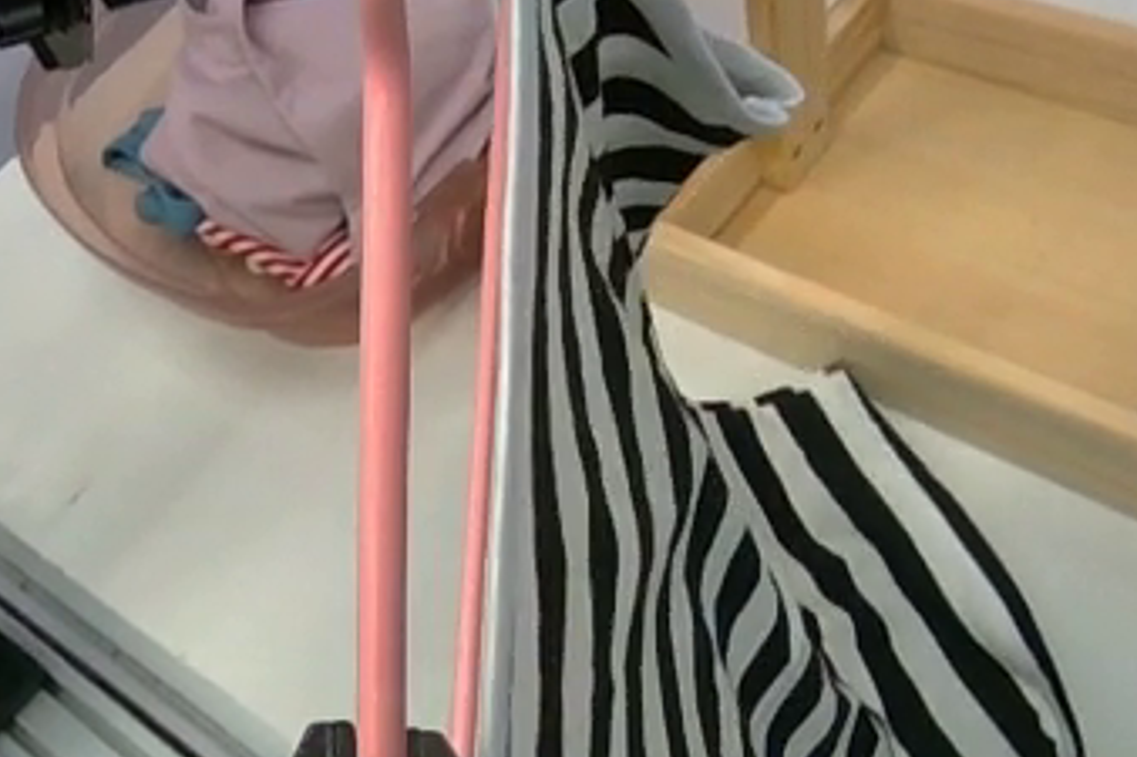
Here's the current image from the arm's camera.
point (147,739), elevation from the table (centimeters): 0.0
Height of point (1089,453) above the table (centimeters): 3.1
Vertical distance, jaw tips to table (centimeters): 43.5
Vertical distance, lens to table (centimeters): 56.7
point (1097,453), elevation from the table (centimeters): 3.3
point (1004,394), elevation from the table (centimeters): 4.5
